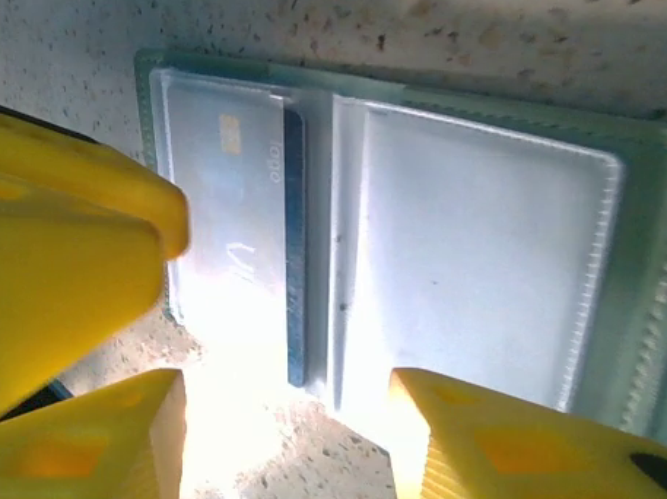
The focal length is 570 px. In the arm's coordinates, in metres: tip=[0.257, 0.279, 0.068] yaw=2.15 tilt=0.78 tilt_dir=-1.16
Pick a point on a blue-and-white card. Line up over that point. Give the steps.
Blue-and-white card: pixel (240, 194)
Going straight down, the gripper lands at: (444, 285)
Offset right in the image: about -0.064 m
Offset up in the image: about 0.006 m
Image right, in the arm's axes = (cos(yaw), sin(yaw)) = (cos(2.15), sin(2.15)) = (-0.547, 0.837)
Image up, in the arm's axes = (-sin(yaw), cos(yaw)) = (-0.837, -0.547)
Move = offset right * image right + offset up * image up = -0.064 * (-0.547, 0.837) + 0.006 * (-0.837, -0.547) = (0.030, -0.057) m
Target = tip + move = (0.257, 0.279) + (0.030, -0.057) = (0.287, 0.222) m
Length of the move = sqrt(0.030^2 + (-0.057)^2) = 0.064 m
Lined up already (within 0.02 m)? 0.064 >= 0.02, so no
